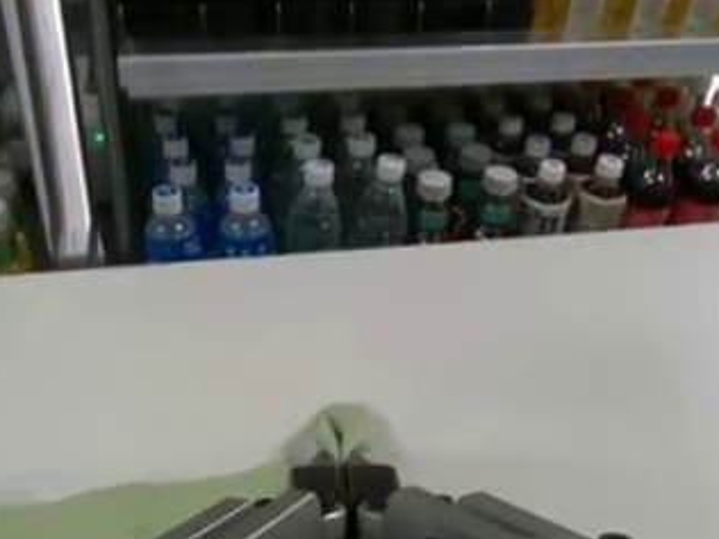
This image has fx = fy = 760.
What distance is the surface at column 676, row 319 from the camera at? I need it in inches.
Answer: approximately 12 inches
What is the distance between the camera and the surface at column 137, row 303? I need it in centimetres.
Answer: approximately 28 centimetres
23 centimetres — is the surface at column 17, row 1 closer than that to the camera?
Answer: no
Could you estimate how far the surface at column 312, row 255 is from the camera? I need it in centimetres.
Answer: approximately 32 centimetres
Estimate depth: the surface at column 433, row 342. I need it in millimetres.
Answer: approximately 275 millimetres
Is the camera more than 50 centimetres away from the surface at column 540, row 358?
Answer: no
